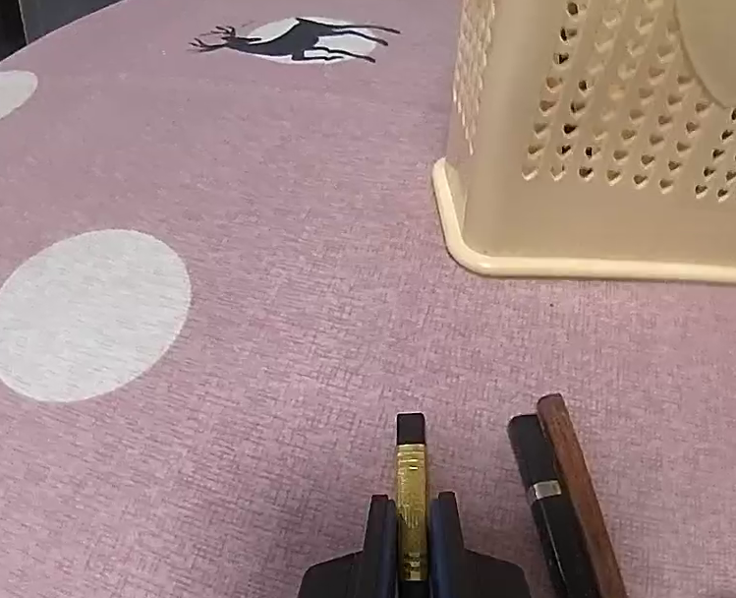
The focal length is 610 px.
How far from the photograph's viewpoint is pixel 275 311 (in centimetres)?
17.2

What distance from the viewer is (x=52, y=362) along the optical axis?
0.511 ft

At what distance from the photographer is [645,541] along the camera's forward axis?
126 mm

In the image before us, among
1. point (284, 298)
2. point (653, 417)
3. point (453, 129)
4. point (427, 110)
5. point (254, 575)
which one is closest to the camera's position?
point (254, 575)

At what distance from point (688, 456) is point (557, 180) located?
85mm

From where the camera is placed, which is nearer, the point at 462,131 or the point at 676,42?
the point at 676,42

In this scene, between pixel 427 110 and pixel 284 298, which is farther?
pixel 427 110

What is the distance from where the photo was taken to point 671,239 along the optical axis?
0.584 ft

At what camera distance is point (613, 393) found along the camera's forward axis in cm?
15.6

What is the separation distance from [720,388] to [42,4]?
82.5 cm

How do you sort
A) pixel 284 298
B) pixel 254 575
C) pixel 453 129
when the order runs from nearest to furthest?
pixel 254 575, pixel 284 298, pixel 453 129

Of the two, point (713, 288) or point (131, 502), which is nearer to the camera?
point (131, 502)

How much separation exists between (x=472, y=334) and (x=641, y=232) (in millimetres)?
65

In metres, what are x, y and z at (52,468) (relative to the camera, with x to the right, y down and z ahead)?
(-0.081, 0.041, 0.133)

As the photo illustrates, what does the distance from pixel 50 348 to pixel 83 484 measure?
0.047 meters

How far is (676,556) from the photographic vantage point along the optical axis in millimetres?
123

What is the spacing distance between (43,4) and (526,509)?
2.667ft

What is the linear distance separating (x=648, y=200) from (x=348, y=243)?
9.5cm

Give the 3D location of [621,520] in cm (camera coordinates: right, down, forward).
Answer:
(6.1, 5.3, 13.0)

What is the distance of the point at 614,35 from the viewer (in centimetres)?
12.6

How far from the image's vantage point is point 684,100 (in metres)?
0.138

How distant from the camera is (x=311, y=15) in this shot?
33.4 cm

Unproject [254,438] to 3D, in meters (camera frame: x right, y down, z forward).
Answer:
(-0.028, 0.034, 0.143)
